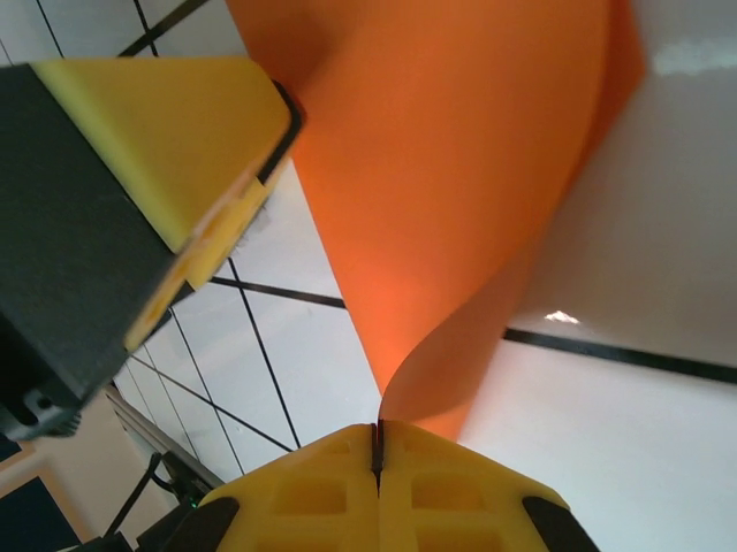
(1) Is it pixel column 732, row 355 or pixel column 288, row 183 that's farther from the camera? Tell me briefly.
Solution: Pixel column 288, row 183, by depth.
(2) Let me know the depth of pixel column 487, row 223. No need to be exact. Tell me briefly.
Solution: I'd say 10 centimeters.
(3) Could you estimate how far pixel column 309, row 113 is from the camera? No need to be exact. Tell me briefly.
Solution: About 12 centimeters from the camera.
(4) Give the 3D distance separating pixel column 257, row 27 and pixel column 732, row 355. No need to be exact. Tell me briefly.
Solution: Best guess: 13 centimeters.
